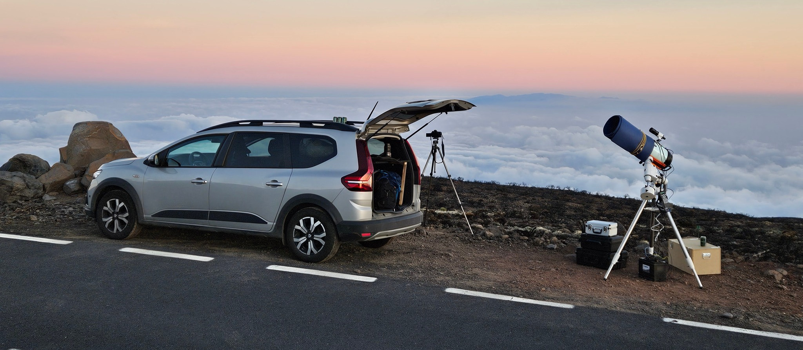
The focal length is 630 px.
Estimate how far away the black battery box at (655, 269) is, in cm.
761.7
